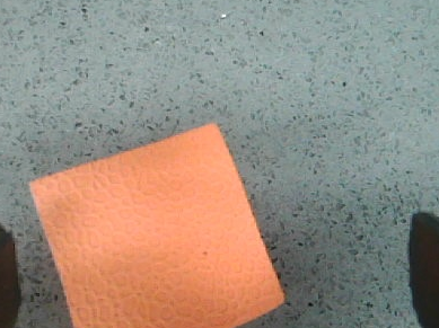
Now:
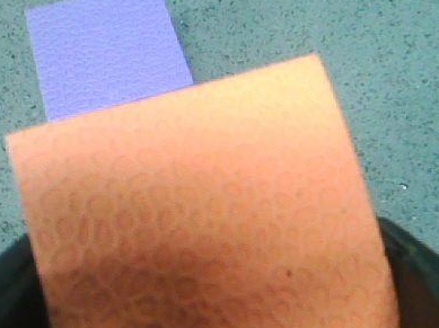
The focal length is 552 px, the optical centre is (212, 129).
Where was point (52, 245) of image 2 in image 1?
moved
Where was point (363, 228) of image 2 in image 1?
moved
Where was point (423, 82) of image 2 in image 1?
[79, 126]
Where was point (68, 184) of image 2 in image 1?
moved
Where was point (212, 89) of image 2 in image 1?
moved
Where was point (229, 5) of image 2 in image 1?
out of view
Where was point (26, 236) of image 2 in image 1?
on the gripper
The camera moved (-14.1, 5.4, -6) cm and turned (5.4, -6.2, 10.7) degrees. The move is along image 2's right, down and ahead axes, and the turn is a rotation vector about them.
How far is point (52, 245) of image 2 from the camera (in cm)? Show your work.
Match in image 1: it moved, so can't triangulate
Depth ≈ 9.0 cm
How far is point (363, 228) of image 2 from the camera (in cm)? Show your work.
Match in image 1: it moved, so can't triangulate
Depth ≈ 9.6 cm
